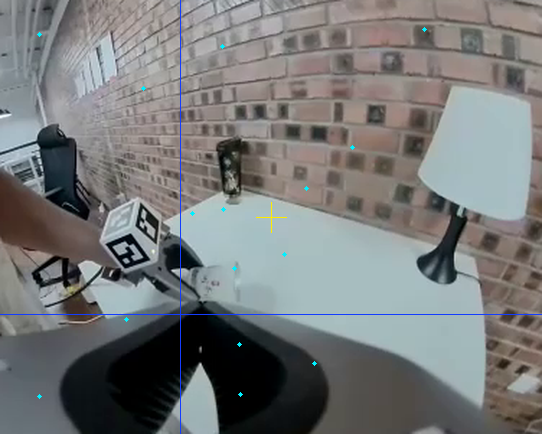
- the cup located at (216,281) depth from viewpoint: 366 mm
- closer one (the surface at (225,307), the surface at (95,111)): the surface at (225,307)
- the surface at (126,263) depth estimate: 265 mm
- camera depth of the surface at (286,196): 737 mm
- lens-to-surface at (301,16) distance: 444 mm
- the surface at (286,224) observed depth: 628 mm
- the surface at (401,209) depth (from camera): 562 mm
